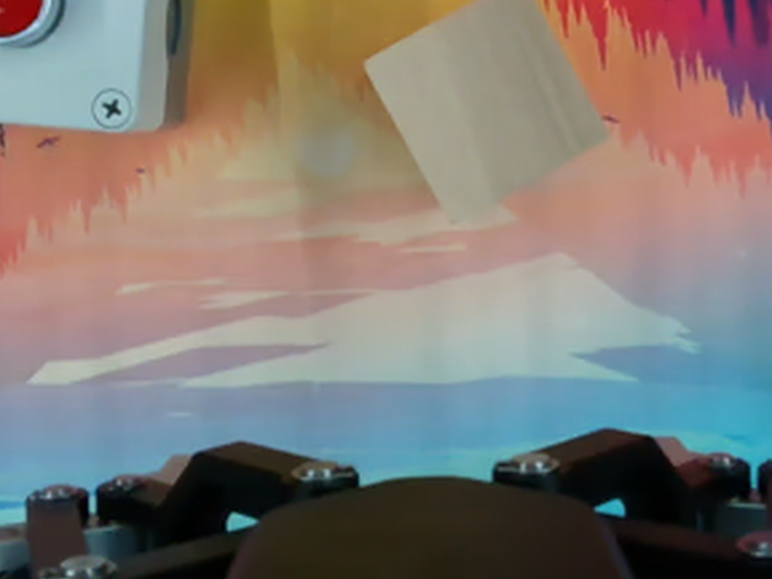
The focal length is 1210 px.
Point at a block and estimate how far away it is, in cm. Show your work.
Position in the image: (481, 87)
Endpoints: (441, 20), (532, 182)
Size in pixels = √((532 − 441)² + (182 − 20)²) = 186 px
Actual size ≈ 5.9 cm
Depth = focal length × actual size / size in pixels = 1210 × 5.9 / 186 = 38.4 cm
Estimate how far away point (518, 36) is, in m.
0.386
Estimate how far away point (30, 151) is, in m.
0.440
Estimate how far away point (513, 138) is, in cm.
38.8
